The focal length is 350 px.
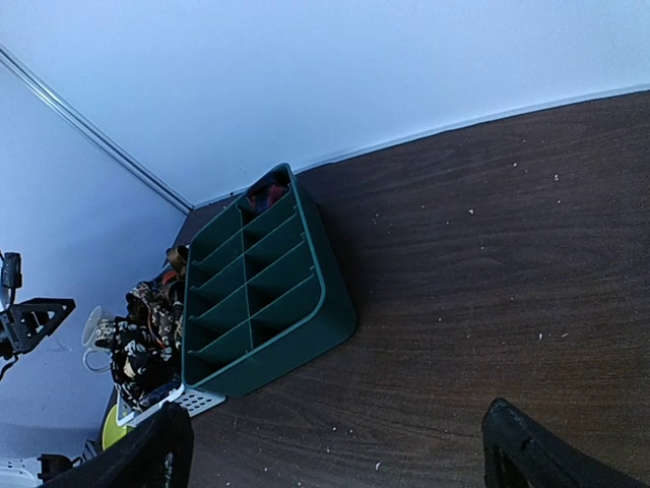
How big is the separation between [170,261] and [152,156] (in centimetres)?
41.0

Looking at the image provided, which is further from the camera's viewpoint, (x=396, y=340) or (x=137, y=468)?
(x=396, y=340)

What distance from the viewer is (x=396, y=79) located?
468 mm

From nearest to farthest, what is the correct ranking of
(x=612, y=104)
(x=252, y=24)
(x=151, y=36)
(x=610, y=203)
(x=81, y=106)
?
(x=610, y=203), (x=612, y=104), (x=252, y=24), (x=151, y=36), (x=81, y=106)

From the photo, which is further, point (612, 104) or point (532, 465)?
point (612, 104)

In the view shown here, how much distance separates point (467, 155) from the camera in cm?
43.6

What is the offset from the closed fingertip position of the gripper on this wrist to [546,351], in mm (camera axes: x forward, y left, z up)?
(162, -191, -43)

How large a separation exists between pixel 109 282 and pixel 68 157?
35.1 cm

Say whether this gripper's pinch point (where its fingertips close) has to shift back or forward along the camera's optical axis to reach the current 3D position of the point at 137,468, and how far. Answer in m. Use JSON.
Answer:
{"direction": "back", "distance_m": 0.031}

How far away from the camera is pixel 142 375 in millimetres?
438

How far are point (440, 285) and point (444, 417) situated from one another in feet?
0.466

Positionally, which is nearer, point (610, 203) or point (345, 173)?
point (610, 203)

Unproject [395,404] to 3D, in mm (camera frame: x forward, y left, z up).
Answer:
(314, -65, -162)

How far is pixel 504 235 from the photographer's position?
34.3 centimetres

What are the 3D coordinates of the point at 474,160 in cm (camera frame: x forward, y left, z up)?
(42.6, -19.4, 10.9)

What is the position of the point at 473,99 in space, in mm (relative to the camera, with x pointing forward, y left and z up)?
(450, -212, 211)

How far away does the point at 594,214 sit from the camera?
285mm

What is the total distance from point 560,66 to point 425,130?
0.242 metres

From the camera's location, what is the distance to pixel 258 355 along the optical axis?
13.86 inches

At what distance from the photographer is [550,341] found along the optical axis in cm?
25.6

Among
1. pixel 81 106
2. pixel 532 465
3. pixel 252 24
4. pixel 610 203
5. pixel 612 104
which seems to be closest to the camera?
pixel 532 465

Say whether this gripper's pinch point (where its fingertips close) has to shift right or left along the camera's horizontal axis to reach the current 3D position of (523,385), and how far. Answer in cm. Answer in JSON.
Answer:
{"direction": "right", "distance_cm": 16.8}

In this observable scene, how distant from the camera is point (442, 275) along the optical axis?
36.6 cm

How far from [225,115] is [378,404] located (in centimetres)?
57.2

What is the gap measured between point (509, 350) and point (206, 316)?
39.2cm

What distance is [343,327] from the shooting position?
14.57 inches

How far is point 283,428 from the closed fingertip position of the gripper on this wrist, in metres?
0.330
